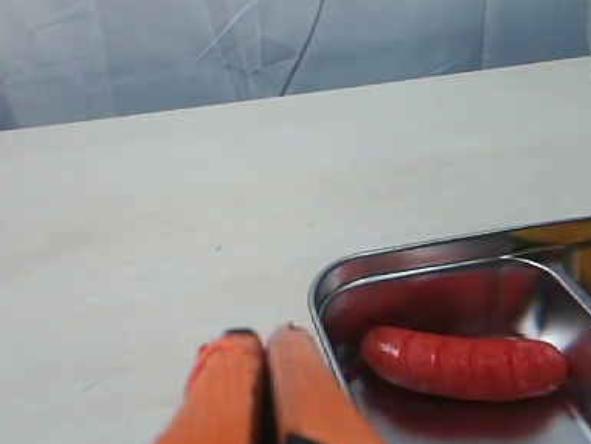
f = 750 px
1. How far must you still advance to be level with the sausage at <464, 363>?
198mm
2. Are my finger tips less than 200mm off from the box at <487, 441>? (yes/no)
no
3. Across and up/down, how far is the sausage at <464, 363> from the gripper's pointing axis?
right: 95mm, down: 128mm
